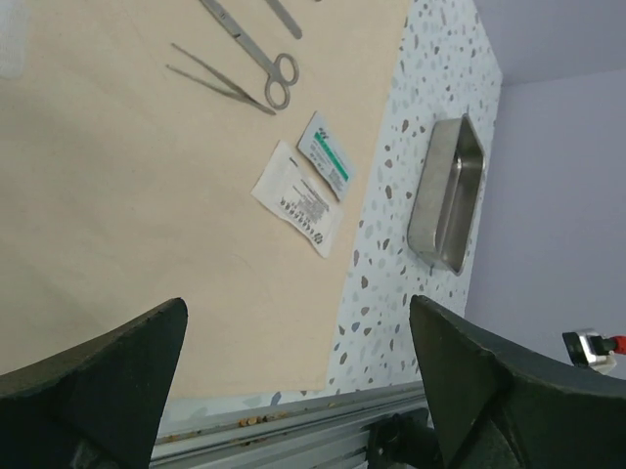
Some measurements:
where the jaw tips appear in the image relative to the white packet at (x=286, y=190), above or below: Below.
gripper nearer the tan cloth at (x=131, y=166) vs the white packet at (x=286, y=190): The tan cloth.
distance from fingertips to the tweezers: 0.217 m.
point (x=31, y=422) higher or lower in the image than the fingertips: Lower.
